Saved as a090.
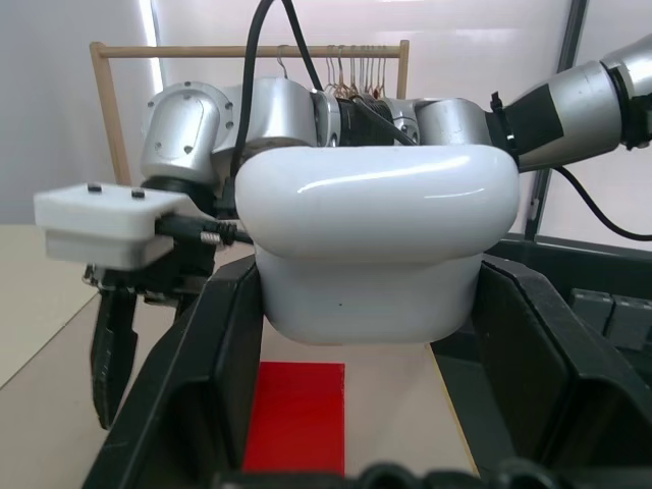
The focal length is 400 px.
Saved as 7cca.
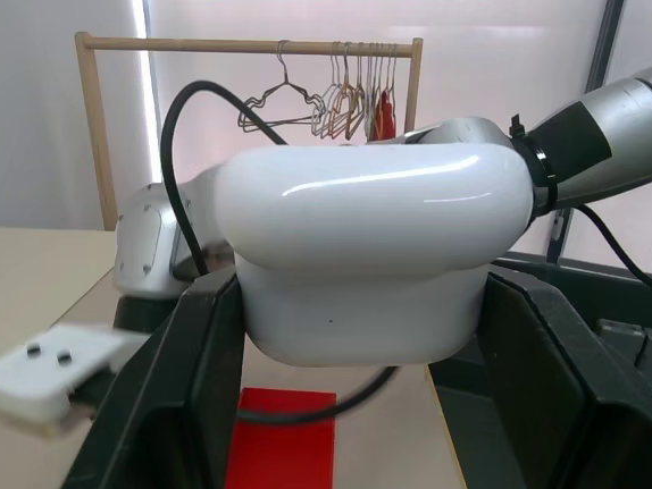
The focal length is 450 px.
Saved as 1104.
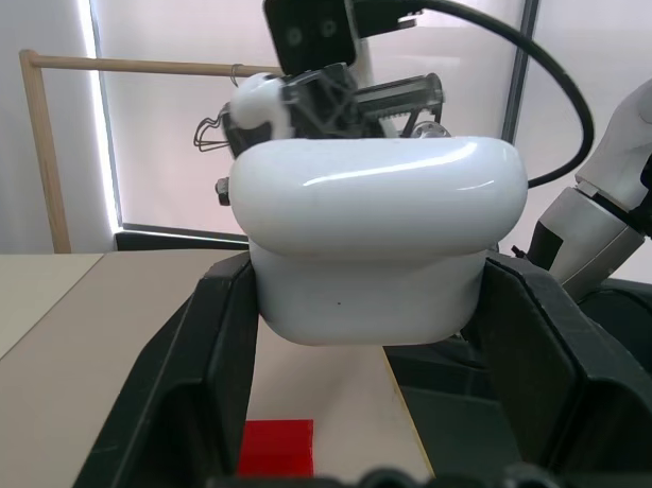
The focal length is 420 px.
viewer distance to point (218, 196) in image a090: 27cm
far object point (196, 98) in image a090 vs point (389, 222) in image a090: point (196, 98) in image a090
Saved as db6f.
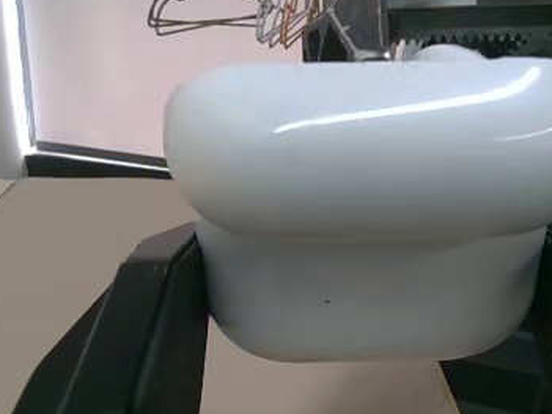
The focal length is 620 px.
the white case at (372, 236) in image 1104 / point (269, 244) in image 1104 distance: 2cm
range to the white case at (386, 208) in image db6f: 7cm
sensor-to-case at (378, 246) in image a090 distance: 8cm
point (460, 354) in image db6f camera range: 9cm
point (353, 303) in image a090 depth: 9cm
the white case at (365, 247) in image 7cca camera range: 8cm
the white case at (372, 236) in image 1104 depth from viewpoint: 7cm
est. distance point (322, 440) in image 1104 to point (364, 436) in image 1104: 3cm
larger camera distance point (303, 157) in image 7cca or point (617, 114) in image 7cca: point (617, 114) in image 7cca
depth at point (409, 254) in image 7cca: 8cm
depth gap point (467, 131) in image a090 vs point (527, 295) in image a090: 22cm
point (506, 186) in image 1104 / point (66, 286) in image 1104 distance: 60cm
